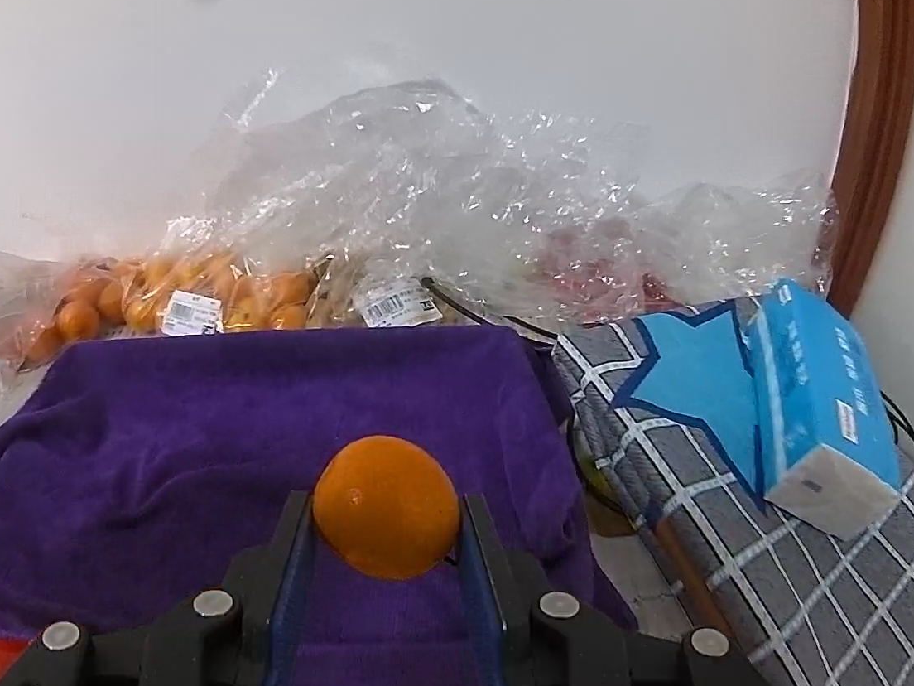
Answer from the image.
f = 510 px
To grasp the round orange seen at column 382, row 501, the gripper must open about 1.3 inches.
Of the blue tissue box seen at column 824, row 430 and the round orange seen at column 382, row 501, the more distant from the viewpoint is the blue tissue box.
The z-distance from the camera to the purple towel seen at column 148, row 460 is 11.6 inches.
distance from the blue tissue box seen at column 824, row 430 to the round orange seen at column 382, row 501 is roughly 9.2 inches
